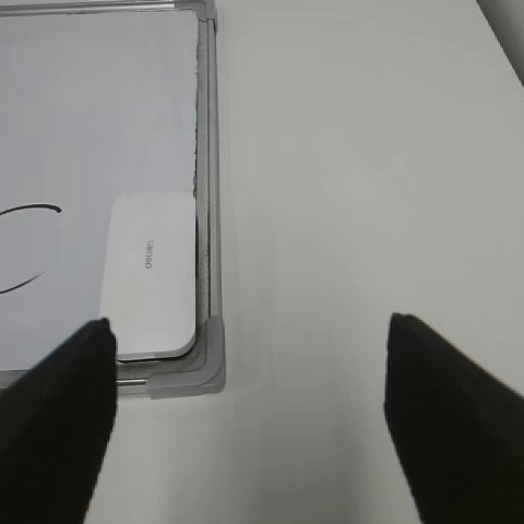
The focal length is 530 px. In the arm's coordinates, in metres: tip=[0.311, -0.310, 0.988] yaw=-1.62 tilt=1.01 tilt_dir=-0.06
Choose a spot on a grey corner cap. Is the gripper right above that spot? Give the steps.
Grey corner cap: pixel (204, 379)
Spot straight below the gripper: (240, 501)
Offset right in the image ≈ -0.022 m
Offset up in the image ≈ 0.068 m
Image right, in the arm's axes = (cos(yaw), sin(yaw)) = (cos(-1.62), sin(-1.62)) = (-0.049, -0.999)
Image up, in the arm's axes = (-sin(yaw), cos(yaw)) = (0.999, -0.049)
Move = offset right × image right + offset up × image up = -0.022 × (-0.049, -0.999) + 0.068 × (0.999, -0.049) = (0.069, 0.019) m
Target = tip + move = (0.311, -0.310) + (0.069, 0.019) = (0.380, -0.291) m
Length of the move = √(0.069² + 0.019²) = 0.072 m
Lined up (within 0.02 m)? 0.072 ≥ 0.02, so no
